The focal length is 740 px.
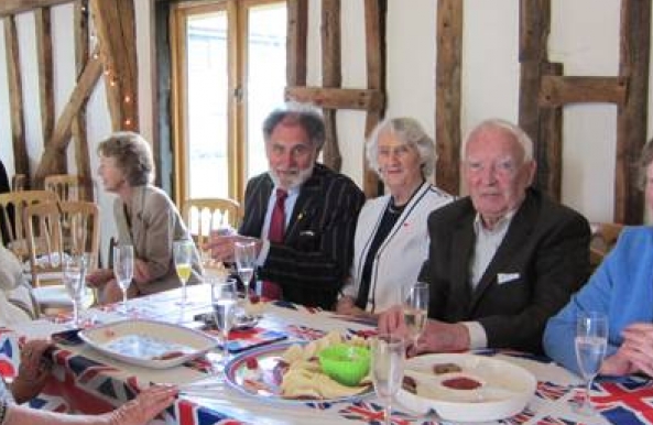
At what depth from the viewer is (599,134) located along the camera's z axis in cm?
343

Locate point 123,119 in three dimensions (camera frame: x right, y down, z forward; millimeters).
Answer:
(-1619, -743, 5865)

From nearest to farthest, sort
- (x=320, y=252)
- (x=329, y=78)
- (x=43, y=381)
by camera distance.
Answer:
(x=43, y=381)
(x=320, y=252)
(x=329, y=78)

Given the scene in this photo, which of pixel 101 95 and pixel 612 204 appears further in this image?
pixel 101 95

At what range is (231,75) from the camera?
17.1 ft

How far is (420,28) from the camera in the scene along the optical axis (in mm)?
4005

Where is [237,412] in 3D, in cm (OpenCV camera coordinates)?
(-18, 41, 149)

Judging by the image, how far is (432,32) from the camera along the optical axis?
3.95 m

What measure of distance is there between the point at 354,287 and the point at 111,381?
1282mm

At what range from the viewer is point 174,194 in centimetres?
588

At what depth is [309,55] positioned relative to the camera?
4.57 m

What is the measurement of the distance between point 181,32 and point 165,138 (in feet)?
2.69

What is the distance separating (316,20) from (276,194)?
1872mm

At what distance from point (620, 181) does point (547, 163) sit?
36cm

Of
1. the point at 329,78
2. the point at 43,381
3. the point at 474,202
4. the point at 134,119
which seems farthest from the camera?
the point at 134,119

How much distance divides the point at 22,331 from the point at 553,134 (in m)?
2.51

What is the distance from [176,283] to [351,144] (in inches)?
60.6

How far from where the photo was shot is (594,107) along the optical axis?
3.43 m

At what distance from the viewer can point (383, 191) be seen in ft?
14.2

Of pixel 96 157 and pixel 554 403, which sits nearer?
pixel 554 403

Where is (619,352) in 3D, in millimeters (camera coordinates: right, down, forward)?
(646, 310, 1650)

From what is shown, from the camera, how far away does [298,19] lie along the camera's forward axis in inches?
177

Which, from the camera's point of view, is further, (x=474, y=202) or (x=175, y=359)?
(x=474, y=202)
